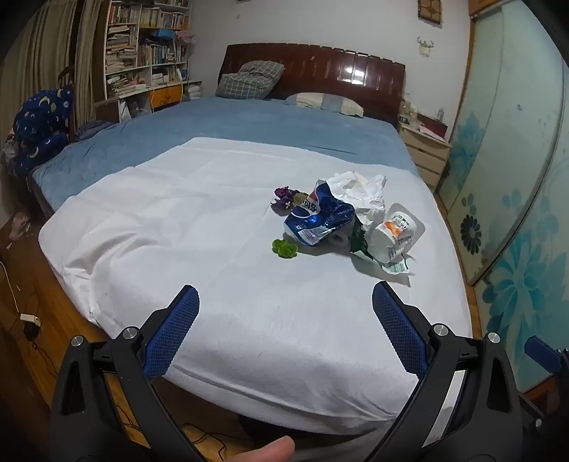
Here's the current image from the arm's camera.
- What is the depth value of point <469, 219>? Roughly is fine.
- About 109 cm
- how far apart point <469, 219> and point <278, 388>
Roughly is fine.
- About 159 cm
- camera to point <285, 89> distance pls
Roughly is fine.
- About 185 cm
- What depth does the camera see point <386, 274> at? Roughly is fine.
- About 28 cm
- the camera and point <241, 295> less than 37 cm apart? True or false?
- True
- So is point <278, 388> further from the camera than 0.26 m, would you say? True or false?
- False
